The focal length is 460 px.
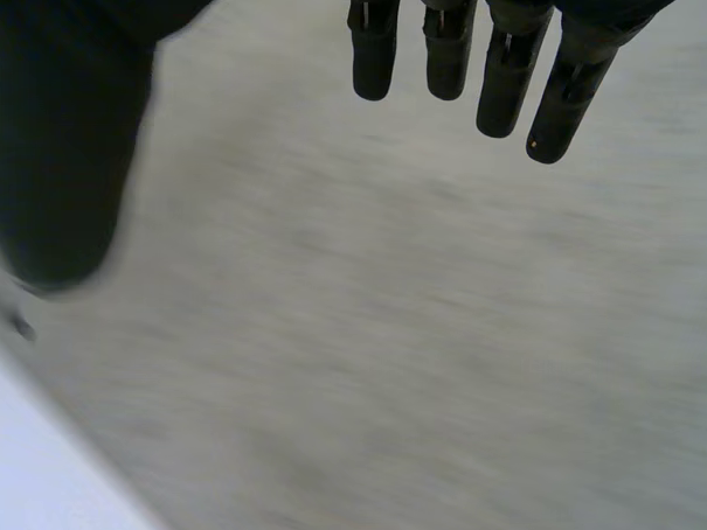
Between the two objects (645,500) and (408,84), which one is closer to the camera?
(645,500)

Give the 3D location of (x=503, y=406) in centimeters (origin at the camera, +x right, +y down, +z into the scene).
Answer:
(18.6, 17.7, 57.1)

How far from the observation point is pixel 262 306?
619mm

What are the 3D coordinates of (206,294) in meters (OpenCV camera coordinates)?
(-0.200, 0.040, 0.627)

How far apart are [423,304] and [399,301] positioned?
32 millimetres

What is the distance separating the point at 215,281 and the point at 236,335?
8.0cm

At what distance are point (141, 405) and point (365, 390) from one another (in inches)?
11.53

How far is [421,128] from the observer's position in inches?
25.96

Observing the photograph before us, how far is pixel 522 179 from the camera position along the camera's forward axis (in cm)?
63.3

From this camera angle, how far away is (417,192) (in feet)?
2.10

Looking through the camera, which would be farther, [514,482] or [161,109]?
[161,109]

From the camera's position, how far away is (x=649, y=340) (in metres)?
0.58

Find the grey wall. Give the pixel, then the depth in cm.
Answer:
(395,336), 59.9 cm

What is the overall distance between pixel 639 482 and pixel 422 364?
289mm

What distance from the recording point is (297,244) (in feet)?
2.08

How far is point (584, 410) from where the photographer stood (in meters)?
0.56

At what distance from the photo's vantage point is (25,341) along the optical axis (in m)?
0.63
